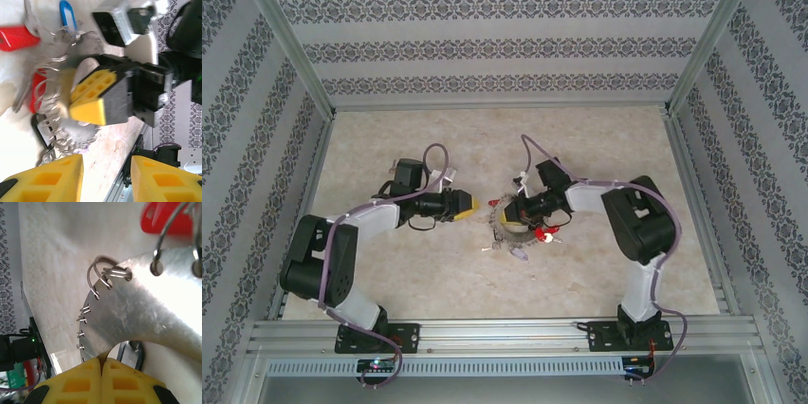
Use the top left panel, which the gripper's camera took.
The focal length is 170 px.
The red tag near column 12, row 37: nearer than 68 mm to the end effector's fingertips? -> no
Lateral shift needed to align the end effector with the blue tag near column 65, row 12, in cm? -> 5.5 cm left, more or less.
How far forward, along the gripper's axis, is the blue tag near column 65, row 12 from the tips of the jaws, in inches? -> Approximately 6.9 in.
